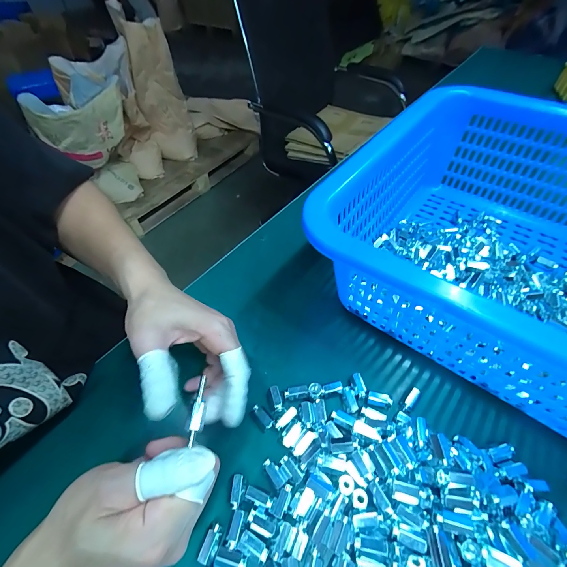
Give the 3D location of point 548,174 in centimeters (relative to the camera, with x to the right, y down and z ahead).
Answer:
(33.9, -13.9, 36.7)

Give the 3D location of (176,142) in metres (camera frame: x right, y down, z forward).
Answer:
(-0.622, -0.819, 1.668)

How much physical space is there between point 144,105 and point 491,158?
1.720 meters

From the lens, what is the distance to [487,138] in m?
0.381

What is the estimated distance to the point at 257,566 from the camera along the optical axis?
0.645 feet

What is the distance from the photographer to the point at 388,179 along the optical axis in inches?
12.91

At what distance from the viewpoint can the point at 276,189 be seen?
1.599 meters

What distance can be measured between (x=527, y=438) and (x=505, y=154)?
34.5 centimetres

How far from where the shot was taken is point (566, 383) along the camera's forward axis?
0.189 meters

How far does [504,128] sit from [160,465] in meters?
0.508

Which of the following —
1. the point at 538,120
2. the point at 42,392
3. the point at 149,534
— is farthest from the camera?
the point at 538,120

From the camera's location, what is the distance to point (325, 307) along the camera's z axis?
327mm

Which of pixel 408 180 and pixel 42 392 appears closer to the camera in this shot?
pixel 42 392

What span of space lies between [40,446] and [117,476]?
0.482 feet

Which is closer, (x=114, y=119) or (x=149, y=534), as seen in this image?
(x=149, y=534)

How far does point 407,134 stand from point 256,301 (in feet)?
0.843

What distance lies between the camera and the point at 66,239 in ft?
0.971

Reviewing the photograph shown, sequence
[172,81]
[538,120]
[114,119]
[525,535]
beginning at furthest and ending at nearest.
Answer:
[172,81]
[114,119]
[538,120]
[525,535]

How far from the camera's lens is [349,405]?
0.862 ft

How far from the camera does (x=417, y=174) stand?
40.6cm

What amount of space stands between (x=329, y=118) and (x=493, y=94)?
1.063 m

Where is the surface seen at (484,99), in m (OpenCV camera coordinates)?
(0.252, -0.230, 0.358)
